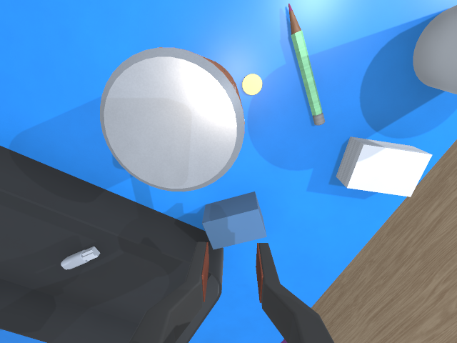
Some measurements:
<question>Should you shift left or right to be lined up with the plug at x=80, y=258?</question>
<answer>Left.</answer>
<question>I need the distance from the fingertips to the pencil at x=305, y=69.</question>
<answer>6 inches.</answer>
<question>How should the jaws travel relative to themselves to get to the surface at x=118, y=61?</question>
<answer>Left 4 inches / up 4 inches / forward 4 inches.</answer>
<question>how much do we shift the wrist sideways to center the fingers on the block at x=382, y=166</question>
<answer>Right 5 inches.</answer>
<question>How far is the can at x=173, y=118 laterally from where the fingertips are?</question>
<answer>Left 1 inch.</answer>
<question>What lateral offset separates the bin at x=99, y=284 from the gripper's fingertips?</question>
<answer>Left 7 inches.</answer>
